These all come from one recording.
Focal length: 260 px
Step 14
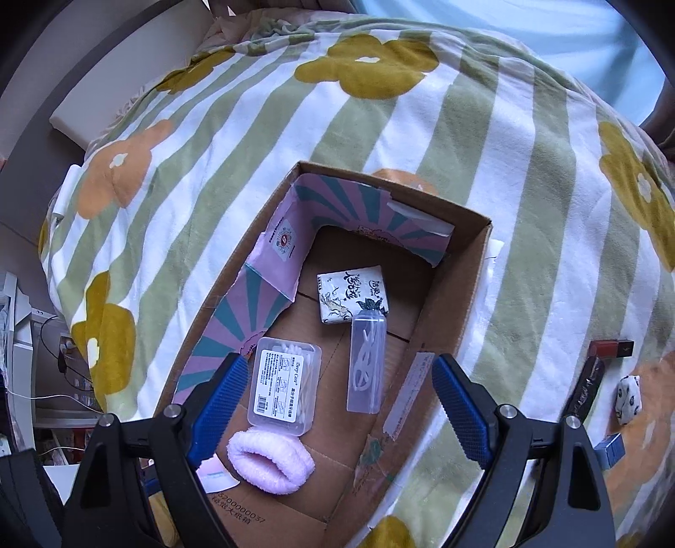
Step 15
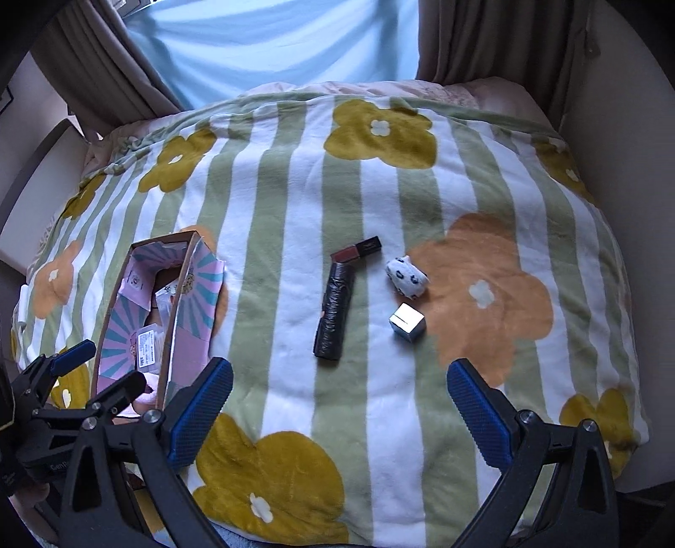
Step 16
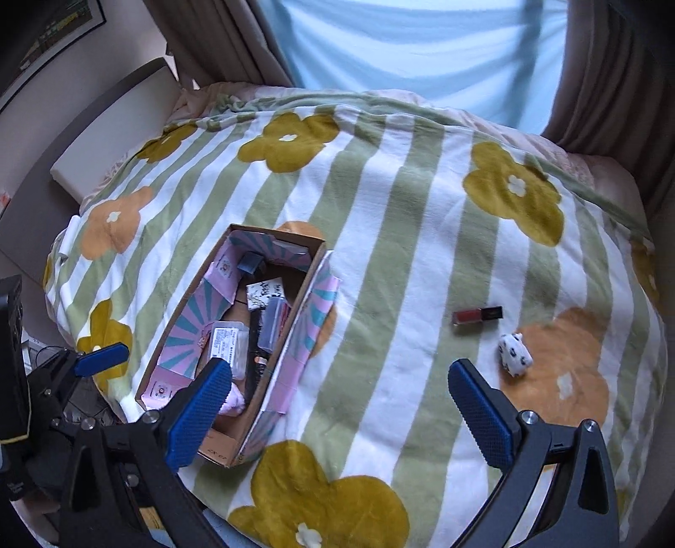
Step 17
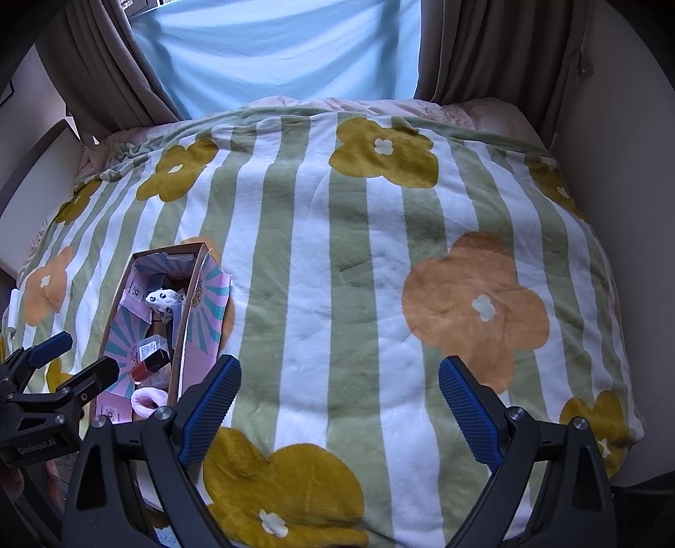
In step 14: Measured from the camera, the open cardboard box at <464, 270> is 6.9 inches away.
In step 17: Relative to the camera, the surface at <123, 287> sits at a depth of 13.0 inches.
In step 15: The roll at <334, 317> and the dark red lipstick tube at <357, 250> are 4.5 inches apart.
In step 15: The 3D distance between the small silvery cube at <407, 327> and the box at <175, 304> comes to 12.6 inches.
